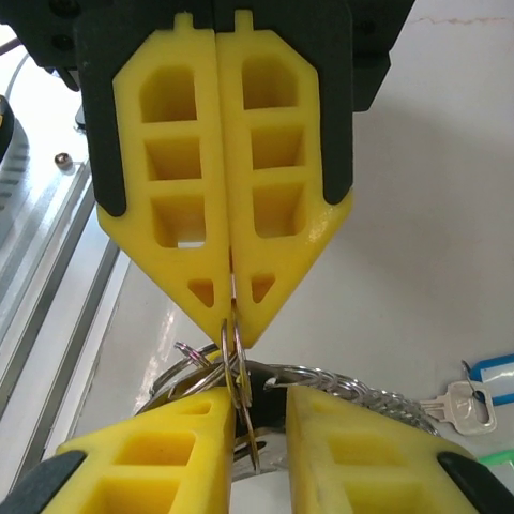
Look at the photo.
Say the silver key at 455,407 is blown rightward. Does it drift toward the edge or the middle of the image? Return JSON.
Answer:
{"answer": "the edge"}
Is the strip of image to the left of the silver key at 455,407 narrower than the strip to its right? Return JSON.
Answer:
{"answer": "no"}
